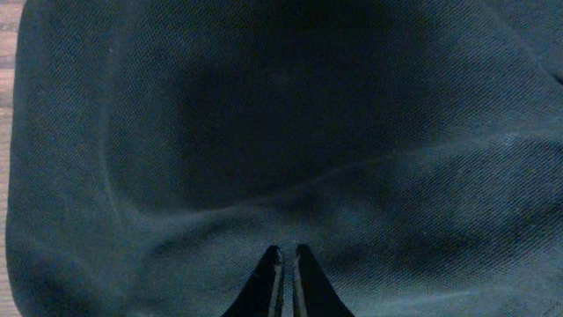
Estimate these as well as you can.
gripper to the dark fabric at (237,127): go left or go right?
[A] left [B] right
[A] left
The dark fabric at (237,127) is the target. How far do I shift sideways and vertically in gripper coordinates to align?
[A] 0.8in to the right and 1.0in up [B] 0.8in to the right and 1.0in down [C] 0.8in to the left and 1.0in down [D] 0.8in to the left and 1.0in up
[D] 0.8in to the left and 1.0in up
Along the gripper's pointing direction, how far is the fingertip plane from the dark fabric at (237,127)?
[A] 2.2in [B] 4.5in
[A] 2.2in
